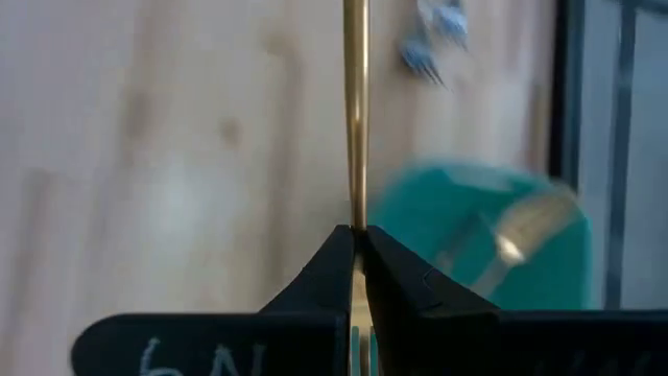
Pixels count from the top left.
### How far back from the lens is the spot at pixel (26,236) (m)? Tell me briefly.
That's 0.228 m.

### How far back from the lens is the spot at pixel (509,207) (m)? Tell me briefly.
That's 0.240 m.

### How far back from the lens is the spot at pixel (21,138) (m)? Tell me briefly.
That's 0.231 m.

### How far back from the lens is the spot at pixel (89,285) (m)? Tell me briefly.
That's 0.234 m.

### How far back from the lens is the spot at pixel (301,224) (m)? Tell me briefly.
That's 0.266 m.

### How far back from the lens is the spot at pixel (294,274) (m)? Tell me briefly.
That's 0.263 m.

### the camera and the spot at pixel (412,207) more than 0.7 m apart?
no

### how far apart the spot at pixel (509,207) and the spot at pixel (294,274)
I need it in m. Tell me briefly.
0.165 m or so.

